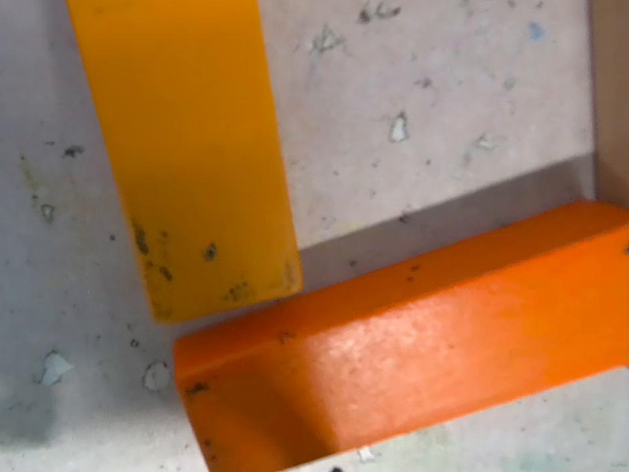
please estimate depth for the surface at (341, 181)
It's 0.092 metres away.

depth from camera for the amber bar seen at (170, 66)
0.064 metres or so.

Between the surface at (54, 316) and the surface at (503, 407), which is nearer the lens?
the surface at (54, 316)

Can you tell how far the surface at (333, 19) is from the camera?
Approximately 0.081 metres.

